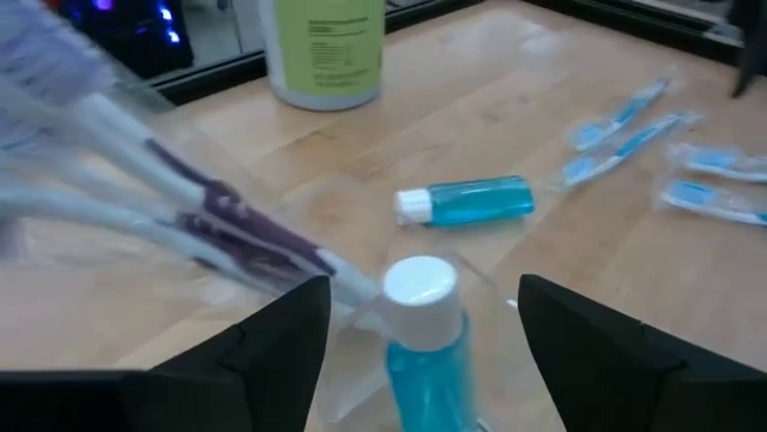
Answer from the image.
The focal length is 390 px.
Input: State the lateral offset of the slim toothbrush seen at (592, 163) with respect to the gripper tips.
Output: right by 15.5 cm
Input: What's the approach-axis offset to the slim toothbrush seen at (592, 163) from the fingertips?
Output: roughly 21.3 cm
